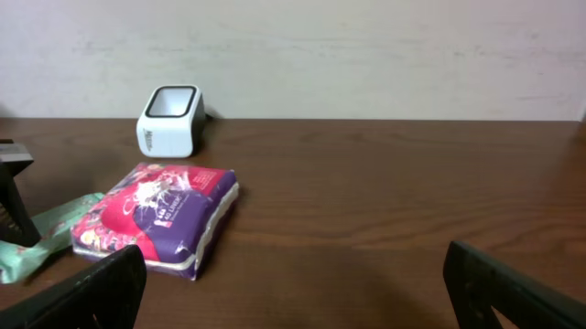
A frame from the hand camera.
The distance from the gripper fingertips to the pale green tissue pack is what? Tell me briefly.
About 30 centimeters.
